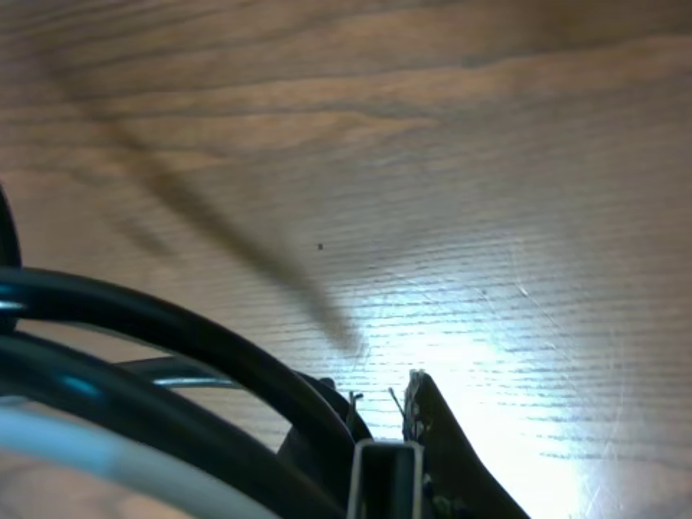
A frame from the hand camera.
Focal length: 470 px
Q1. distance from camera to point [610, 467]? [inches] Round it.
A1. 9 inches

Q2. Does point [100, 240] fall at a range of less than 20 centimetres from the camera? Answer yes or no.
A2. No

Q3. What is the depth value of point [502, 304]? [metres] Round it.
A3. 0.22 metres

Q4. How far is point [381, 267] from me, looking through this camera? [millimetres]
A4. 229 millimetres

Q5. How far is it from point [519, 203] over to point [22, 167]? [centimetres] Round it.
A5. 28 centimetres

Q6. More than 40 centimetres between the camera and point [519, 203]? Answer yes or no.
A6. No

